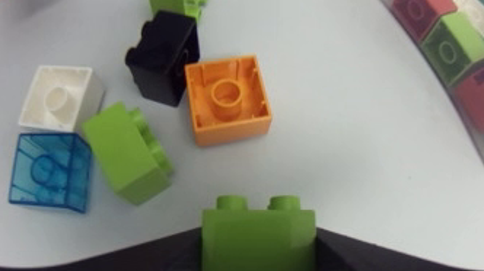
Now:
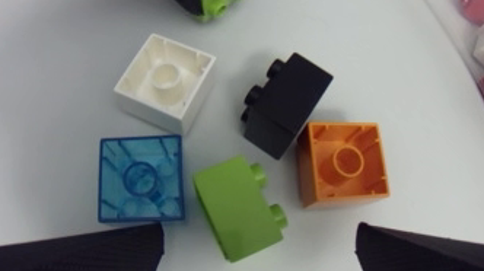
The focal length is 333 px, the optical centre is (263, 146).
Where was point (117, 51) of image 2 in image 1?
[42, 49]
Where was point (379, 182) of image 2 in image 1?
[260, 107]
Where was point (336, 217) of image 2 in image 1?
[239, 149]
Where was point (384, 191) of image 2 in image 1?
[265, 114]
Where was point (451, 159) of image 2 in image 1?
[362, 83]
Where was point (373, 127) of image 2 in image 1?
[251, 58]
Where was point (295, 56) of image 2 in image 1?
[166, 12]
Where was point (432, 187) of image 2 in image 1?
[341, 112]
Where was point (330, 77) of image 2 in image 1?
[198, 23]
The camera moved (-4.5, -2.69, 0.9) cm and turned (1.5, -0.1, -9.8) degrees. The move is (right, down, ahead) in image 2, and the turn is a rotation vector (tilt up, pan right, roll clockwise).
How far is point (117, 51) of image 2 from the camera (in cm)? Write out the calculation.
In image 1: (42, 49)
Lens distortion: too large to triangulate
Estimated depth ~ 15.2 cm
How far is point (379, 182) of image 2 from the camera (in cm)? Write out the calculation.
In image 1: (260, 107)
Lens distortion: too large to triangulate
Estimated depth ~ 12.8 cm
